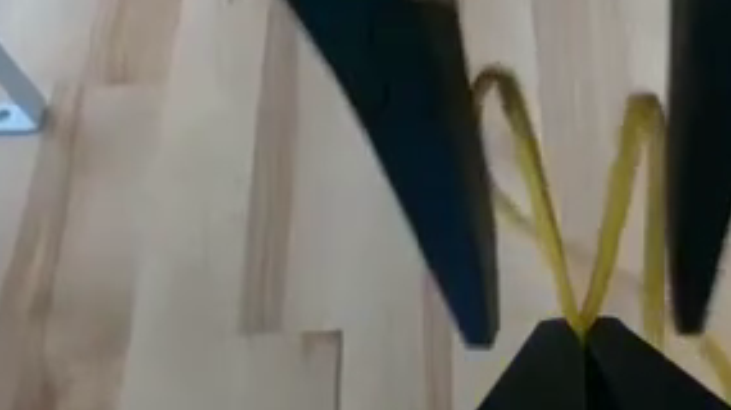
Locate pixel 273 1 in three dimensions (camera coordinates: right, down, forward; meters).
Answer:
(-0.044, -0.102, 0.430)

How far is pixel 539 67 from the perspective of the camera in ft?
1.267

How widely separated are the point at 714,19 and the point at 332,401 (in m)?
0.265

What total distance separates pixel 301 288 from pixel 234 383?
0.151ft

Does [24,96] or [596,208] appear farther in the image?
[24,96]

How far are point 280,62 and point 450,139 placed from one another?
314mm

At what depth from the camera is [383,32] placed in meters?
0.104

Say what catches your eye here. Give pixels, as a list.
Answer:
- yellow rubber band [614, 219]

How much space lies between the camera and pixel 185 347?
35.3 centimetres

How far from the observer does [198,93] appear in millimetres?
411

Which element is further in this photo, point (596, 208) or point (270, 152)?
point (270, 152)

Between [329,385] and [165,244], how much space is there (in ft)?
0.323

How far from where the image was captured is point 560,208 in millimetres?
351

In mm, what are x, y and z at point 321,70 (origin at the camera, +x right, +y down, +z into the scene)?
(-19, -64, 406)

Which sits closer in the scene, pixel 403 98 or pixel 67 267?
pixel 403 98

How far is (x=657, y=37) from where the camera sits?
0.383 metres

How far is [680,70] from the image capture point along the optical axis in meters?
0.097

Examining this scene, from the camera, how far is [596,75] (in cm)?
37.9
